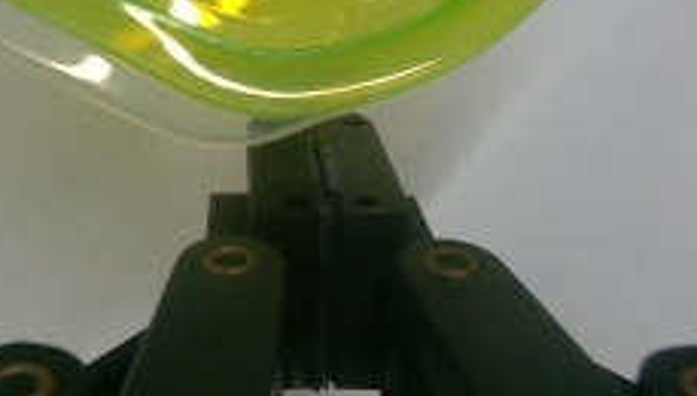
Query: What's the depth to pixel (x=695, y=135) (meters)? Roughly is fine. Just the number.
Result: 0.17
Query: How much distance separates the camera from pixel (x=205, y=287) (meters)? Roughly is fine. Just the number.
Result: 0.07
Query: Of the two, pixel (x=573, y=147) and pixel (x=65, y=290), which one is farther back?
Result: pixel (x=573, y=147)
Query: How much distance lies between pixel (x=65, y=290) and pixel (x=339, y=351), point to point (meters)? Roughly is fine. Just the number.
Result: 0.06
